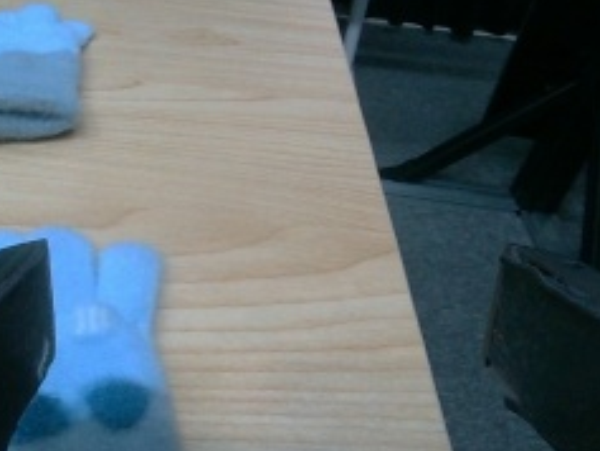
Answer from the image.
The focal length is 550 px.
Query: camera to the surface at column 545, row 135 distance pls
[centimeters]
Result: Close to 128.9 centimeters.
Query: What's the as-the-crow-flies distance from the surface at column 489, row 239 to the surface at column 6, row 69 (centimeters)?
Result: It comes to 117.6 centimeters.
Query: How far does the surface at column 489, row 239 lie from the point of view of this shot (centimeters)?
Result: About 126.7 centimeters.
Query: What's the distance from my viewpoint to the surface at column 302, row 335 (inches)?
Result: I'd say 6.3 inches.
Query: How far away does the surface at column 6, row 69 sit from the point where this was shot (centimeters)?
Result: It's about 22.1 centimeters away.
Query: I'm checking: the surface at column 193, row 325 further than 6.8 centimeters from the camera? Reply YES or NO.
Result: YES
